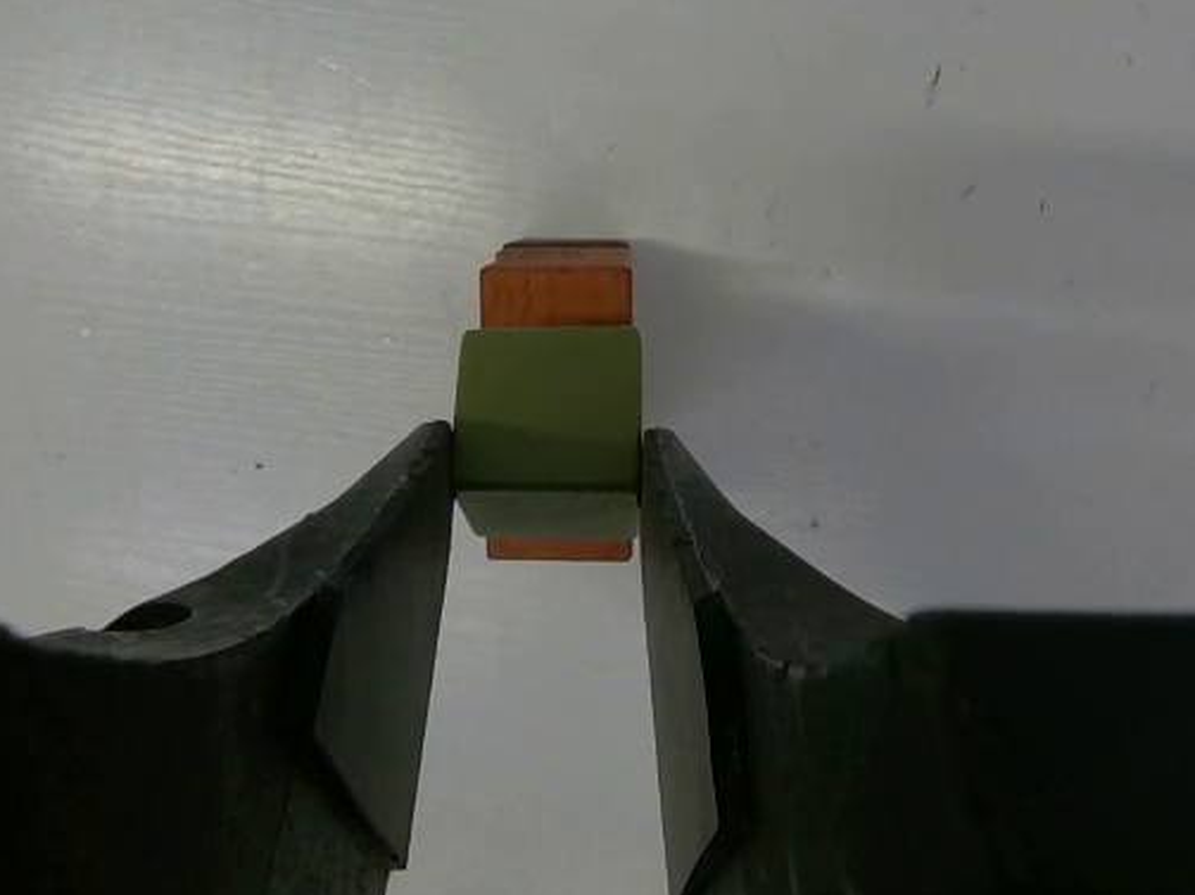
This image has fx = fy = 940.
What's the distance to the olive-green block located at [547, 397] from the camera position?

0.149 metres

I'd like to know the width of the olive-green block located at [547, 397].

0.029 metres

